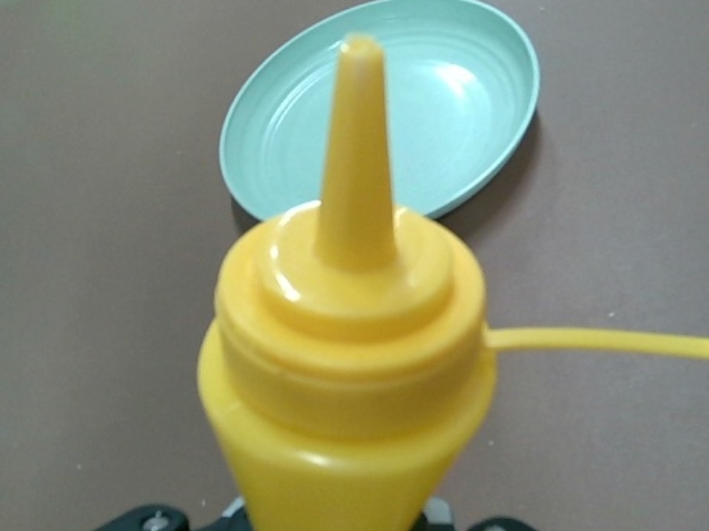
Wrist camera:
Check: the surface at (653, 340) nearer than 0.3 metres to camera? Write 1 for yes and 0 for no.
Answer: 1
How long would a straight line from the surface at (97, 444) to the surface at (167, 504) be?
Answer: 0.219 metres
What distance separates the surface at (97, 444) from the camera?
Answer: 0.320 metres
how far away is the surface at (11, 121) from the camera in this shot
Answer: 0.530 metres
